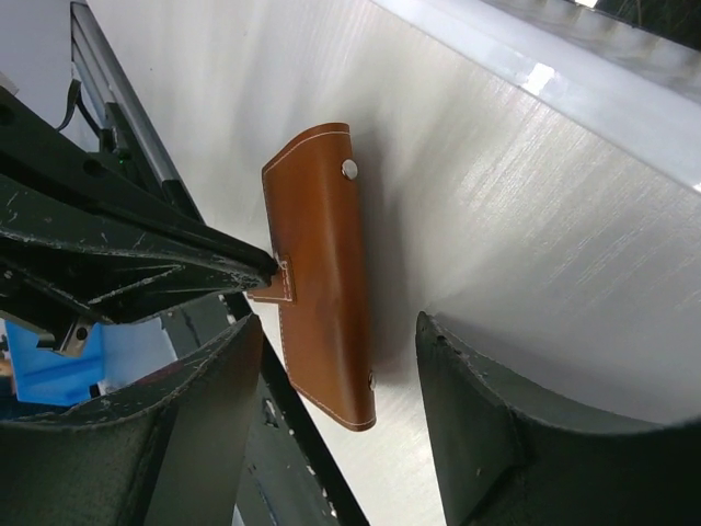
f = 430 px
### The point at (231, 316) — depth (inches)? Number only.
11.0

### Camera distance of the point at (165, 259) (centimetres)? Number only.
17.5

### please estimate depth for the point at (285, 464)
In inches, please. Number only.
9.7

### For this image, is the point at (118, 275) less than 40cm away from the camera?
yep

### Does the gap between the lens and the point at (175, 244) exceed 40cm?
nope

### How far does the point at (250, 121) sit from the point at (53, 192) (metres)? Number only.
0.102

